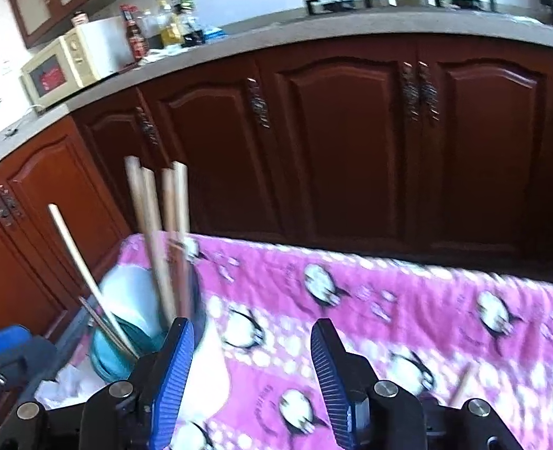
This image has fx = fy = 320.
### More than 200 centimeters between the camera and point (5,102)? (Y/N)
N

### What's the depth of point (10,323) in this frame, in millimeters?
797 millimeters

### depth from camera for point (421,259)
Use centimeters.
98 centimeters

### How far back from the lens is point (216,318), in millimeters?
377 millimeters

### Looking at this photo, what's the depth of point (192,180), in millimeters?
1075 millimeters

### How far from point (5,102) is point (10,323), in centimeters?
111 centimeters

